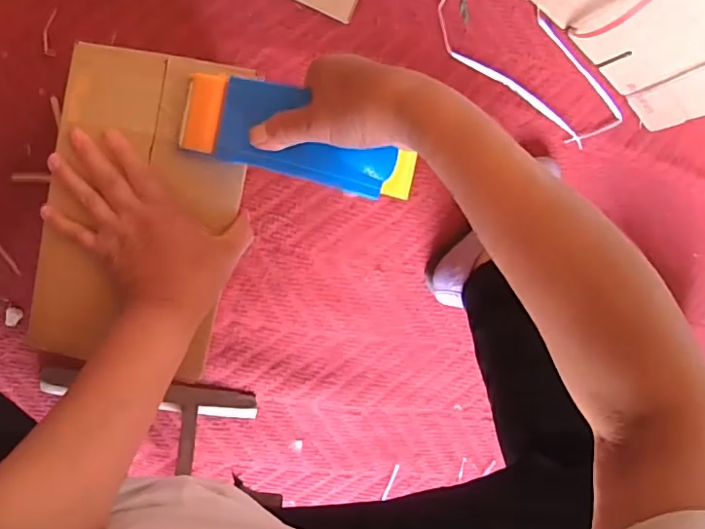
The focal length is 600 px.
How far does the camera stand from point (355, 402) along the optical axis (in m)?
0.788

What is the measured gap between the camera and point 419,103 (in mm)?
311

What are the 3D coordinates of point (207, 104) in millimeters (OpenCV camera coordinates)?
(-95, -111, 394)

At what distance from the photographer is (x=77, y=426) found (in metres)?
0.302

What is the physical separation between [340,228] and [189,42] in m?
0.285

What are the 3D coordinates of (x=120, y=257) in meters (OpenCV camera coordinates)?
(-0.165, -0.005, 0.404)

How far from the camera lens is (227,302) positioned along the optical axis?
70.9 centimetres

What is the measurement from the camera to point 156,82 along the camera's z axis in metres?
0.414

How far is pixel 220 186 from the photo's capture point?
0.441m

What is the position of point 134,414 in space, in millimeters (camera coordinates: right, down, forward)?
(-129, 92, 337)

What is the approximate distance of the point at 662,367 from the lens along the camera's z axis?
0.852 ft

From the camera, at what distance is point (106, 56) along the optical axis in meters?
0.403

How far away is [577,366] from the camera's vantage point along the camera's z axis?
0.291 metres
